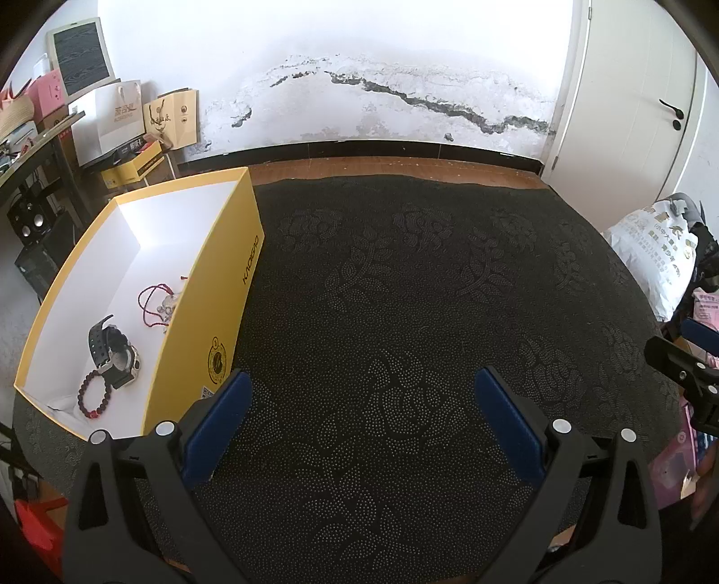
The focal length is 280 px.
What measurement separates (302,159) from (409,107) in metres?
0.704

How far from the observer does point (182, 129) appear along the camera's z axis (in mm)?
1078

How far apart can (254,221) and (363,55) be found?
1.359 meters

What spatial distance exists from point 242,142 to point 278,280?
1482mm

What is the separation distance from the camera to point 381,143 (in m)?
1.459

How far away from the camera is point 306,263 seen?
1.090 feet

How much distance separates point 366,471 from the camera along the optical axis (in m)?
0.189

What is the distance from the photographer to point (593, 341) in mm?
262

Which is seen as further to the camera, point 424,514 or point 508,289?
point 508,289

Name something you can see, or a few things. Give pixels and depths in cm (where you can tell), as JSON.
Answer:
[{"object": "dark red bead bracelet", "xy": [93, 398]}, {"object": "red cord necklace", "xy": [157, 303]}, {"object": "black watch", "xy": [113, 353]}, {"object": "yellow box", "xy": [205, 310], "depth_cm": 19.3}, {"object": "white door", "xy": [638, 90]}, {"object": "dark patterned mat", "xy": [405, 315], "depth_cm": 28.8}]

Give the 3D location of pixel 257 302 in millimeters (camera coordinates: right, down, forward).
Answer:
(-115, 13, 293)

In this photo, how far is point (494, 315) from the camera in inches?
11.37

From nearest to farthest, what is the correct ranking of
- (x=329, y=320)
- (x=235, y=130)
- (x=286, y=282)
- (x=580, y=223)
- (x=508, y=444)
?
(x=508, y=444) < (x=329, y=320) < (x=286, y=282) < (x=580, y=223) < (x=235, y=130)

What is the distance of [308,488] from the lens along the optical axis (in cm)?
17.8

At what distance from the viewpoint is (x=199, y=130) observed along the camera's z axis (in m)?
1.228

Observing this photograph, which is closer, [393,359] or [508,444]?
[508,444]

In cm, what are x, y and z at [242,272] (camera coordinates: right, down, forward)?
(-12.7, -2.0, 27.7)

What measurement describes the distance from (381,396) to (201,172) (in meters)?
1.807
